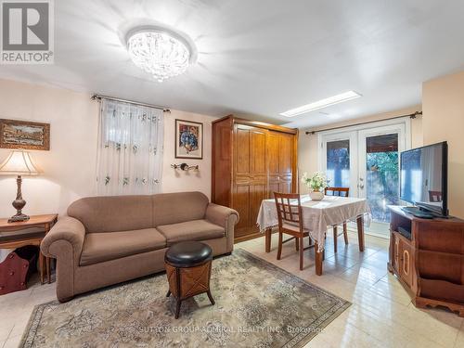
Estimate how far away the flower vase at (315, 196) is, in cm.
305.1
